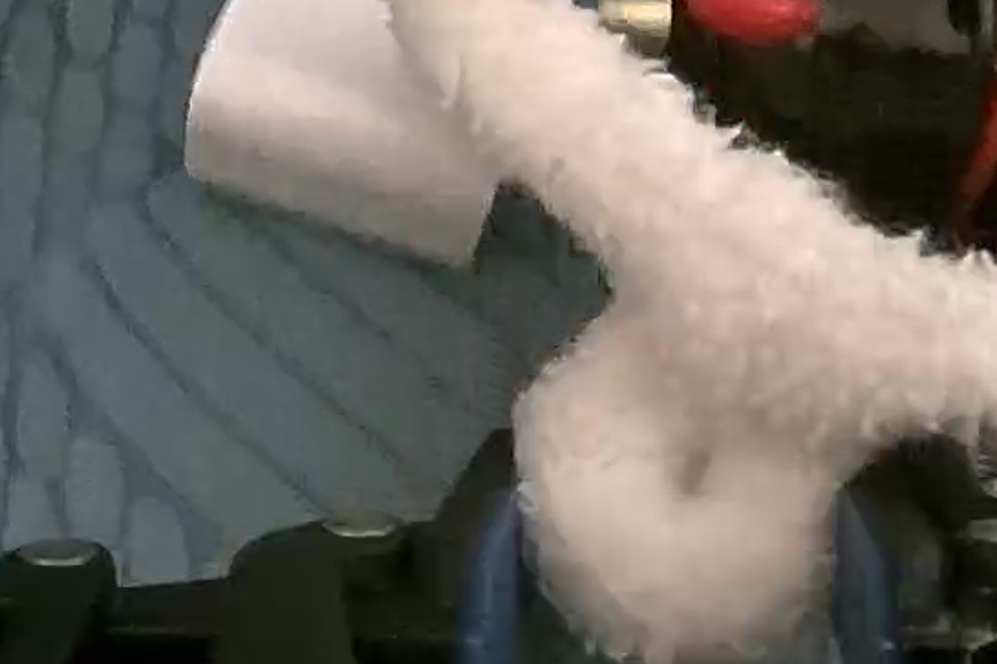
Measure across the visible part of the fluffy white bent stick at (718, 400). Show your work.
True size ~ 5.1 cm
Edges: (595, 639), (828, 189)
Size in pixels = sqrt((828 - 595)**2 + (639 - 189)**2) = 507 px
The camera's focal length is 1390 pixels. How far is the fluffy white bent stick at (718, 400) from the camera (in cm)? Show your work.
Distance from the camera = focal length * true size / size in pixels = 1390 * 5.1 / 507 = 14.0 cm
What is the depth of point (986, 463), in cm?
13.3
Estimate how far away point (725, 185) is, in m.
0.13
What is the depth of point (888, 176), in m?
0.19
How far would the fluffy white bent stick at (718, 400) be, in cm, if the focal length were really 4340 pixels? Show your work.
Distance from the camera = focal length * true size / size in pixels = 4340 * 5.1 / 507 = 43.7 cm
